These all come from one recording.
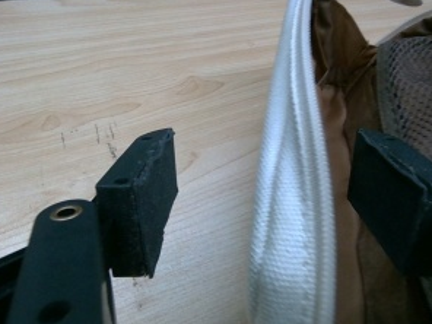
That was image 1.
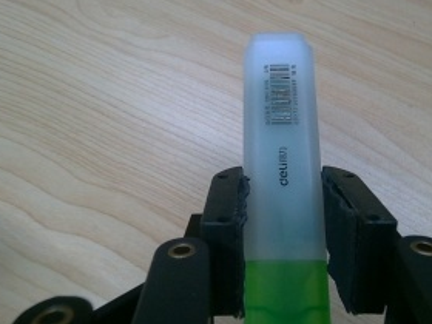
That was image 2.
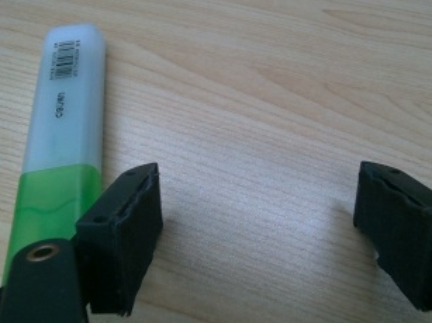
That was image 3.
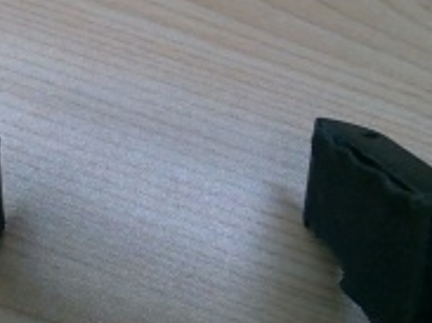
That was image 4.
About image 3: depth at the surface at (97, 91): 12.5 cm.
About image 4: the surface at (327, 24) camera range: 14.0 cm.
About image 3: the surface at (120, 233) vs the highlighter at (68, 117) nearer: The surface at (120, 233).
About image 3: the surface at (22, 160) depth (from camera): 12.3 cm.
